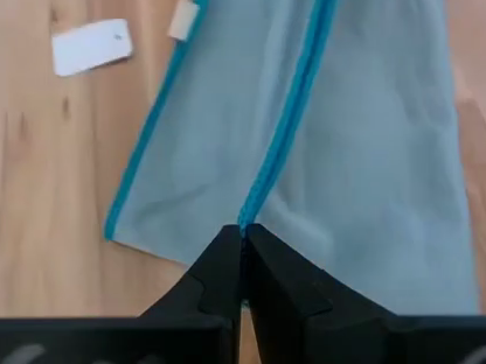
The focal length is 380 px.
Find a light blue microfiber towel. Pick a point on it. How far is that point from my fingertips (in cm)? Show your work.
Where the fingertips would meet: pixel (240, 242), depth ~ 11.0 cm
Light blue microfiber towel: pixel (297, 142), depth ~ 19.9 cm
Ahead = object depth - fingertip depth = 19.9 - 11.0 = 8.9 cm
Right of the fingertips ~ 3.8 cm
Down from the fingertips ~ -3.7 cm
Distance = sqrt(ahead**2 + right**2 + down**2) = sqrt(8.9**2 + 3.8**2 + (-3.7)**2) = 10.4 cm
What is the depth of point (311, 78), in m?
0.21
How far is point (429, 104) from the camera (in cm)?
20.1
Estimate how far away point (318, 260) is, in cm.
17.6
